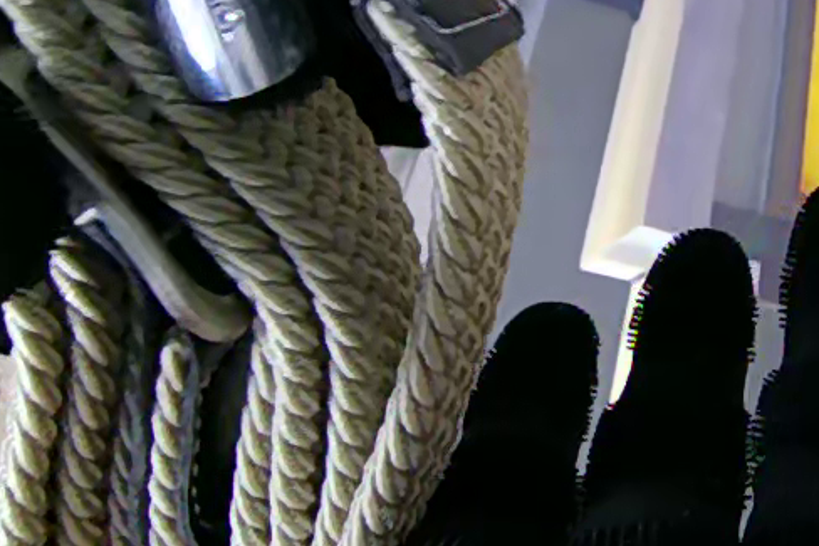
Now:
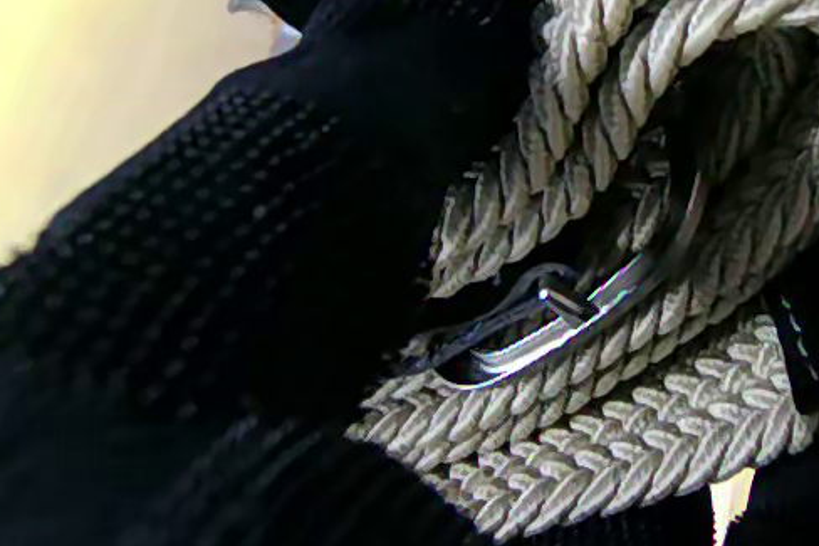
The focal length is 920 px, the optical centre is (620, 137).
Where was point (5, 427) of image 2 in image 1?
on the gripper
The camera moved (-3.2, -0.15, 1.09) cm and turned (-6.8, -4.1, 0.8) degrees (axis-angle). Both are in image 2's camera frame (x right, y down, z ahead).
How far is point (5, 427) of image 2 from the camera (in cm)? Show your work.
Match in image 1: it moves with the camera, so can't triangulate
Depth by eye ≈ 5.2 cm
